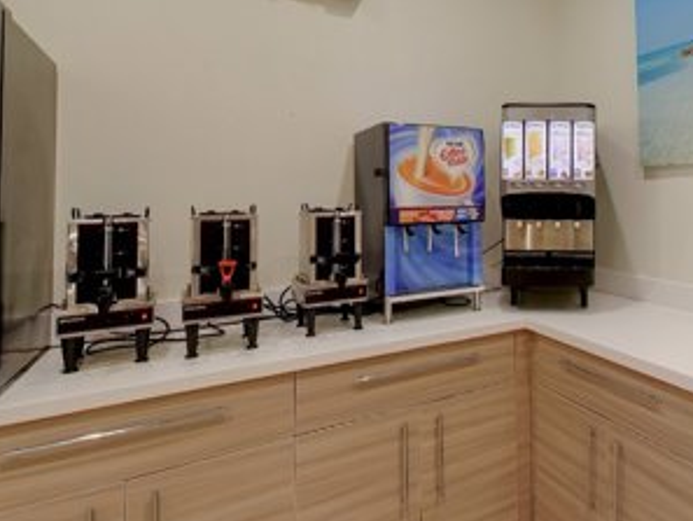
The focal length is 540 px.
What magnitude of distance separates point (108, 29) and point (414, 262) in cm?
121

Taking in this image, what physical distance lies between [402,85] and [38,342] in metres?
1.45

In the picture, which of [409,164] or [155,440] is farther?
[409,164]

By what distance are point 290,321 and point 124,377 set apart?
1.91ft

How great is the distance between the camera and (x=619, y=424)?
138cm

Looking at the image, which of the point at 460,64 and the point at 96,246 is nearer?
the point at 96,246

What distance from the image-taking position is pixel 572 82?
88.9 inches

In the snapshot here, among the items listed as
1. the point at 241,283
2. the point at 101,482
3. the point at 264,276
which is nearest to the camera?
the point at 101,482

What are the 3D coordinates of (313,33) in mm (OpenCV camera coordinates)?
(-73, -872, 2068)

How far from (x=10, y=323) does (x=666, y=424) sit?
160 centimetres

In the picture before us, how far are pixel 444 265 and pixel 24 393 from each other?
1.14m

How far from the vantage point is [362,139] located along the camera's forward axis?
2038 mm

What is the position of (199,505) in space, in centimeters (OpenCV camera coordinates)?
(-29, 57, 151)

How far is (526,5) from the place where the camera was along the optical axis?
2.29 meters

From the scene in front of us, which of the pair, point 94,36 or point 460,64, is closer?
point 94,36

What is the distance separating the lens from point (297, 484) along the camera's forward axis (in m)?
1.57

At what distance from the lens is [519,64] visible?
2.32 meters

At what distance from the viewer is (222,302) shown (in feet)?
5.43

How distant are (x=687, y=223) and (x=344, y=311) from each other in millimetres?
1277

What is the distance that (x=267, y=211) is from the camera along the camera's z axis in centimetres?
211

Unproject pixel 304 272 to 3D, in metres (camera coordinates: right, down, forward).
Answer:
(-0.08, 0.02, 1.87)

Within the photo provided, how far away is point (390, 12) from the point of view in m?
2.14

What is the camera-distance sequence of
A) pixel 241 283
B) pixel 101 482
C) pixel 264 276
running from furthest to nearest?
pixel 264 276 → pixel 241 283 → pixel 101 482
